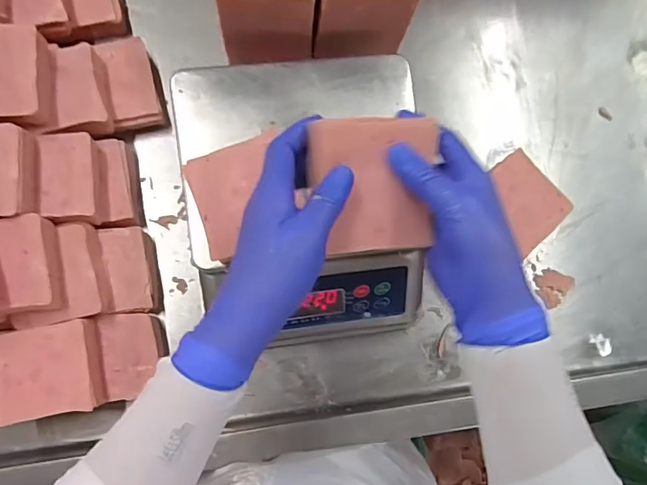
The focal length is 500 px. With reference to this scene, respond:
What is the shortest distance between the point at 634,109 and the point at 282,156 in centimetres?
54.8

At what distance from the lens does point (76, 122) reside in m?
0.549

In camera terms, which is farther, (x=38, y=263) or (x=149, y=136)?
(x=149, y=136)

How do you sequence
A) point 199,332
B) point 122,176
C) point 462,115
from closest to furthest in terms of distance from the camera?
point 199,332 → point 122,176 → point 462,115

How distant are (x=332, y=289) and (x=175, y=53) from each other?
357 millimetres

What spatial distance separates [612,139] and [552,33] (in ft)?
0.512

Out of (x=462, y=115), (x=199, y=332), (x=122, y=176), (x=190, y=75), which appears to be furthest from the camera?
(x=462, y=115)

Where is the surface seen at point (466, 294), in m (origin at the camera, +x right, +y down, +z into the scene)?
(0.102, 0.039, 0.354)

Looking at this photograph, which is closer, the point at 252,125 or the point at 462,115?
the point at 252,125

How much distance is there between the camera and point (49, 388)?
479mm

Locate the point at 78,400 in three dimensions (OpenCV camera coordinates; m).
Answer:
(-0.239, 0.156, 0.477)

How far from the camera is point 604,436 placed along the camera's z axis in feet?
3.120

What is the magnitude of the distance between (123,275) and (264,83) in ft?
0.799

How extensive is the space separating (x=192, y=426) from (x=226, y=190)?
212mm

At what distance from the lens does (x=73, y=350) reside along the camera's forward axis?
481 mm

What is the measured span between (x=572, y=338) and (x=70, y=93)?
63.3cm

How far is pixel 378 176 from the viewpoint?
1.182 ft

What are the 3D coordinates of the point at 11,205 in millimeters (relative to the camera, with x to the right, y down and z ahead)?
(-293, -31, 485)

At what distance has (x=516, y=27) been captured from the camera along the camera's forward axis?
679mm

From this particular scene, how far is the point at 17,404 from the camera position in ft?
1.546

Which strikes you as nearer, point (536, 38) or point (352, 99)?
point (352, 99)

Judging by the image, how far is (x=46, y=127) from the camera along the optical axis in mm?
531

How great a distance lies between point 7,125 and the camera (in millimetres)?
500
